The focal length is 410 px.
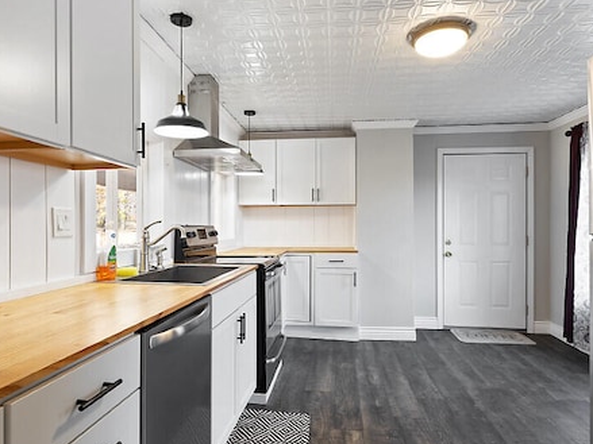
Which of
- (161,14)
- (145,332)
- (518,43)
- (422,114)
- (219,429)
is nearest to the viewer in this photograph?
(145,332)

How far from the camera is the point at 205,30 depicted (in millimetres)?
2422

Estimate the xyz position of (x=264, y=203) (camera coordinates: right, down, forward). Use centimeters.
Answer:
(-38, -22, 476)

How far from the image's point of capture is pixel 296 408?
2.66 metres

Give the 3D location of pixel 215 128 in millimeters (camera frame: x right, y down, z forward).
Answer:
(-621, -709, 3163)

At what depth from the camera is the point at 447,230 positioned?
4781mm

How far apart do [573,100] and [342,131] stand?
2.28 metres

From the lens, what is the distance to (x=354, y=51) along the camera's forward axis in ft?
9.02

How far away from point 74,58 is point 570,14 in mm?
2487

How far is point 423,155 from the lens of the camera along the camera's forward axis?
15.8 feet

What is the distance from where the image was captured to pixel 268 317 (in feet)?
9.41

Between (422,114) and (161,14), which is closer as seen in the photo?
(161,14)

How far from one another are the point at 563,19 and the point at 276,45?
5.39ft

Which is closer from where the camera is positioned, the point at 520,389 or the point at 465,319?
the point at 520,389

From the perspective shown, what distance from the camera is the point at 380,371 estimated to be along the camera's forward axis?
340 cm

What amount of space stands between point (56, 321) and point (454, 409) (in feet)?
8.08

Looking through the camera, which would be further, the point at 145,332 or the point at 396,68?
the point at 396,68

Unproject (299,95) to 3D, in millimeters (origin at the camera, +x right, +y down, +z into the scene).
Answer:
(20, -1110, 3657)

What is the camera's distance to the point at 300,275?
4.33 meters

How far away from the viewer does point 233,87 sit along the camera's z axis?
3414 mm

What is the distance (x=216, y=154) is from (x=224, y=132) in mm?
1364

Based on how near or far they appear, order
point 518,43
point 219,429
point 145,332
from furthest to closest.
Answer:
point 518,43 > point 219,429 > point 145,332

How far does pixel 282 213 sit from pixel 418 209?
1.58m
